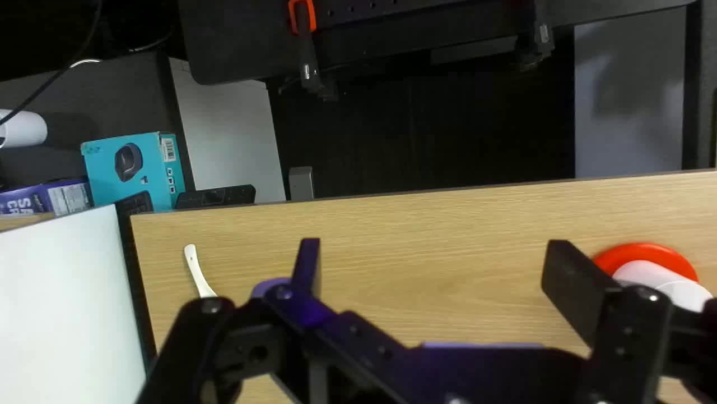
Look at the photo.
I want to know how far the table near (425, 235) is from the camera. Roughly 0.562 metres
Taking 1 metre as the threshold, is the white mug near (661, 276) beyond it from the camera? No
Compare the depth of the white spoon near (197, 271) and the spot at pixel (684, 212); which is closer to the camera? The spot at pixel (684, 212)
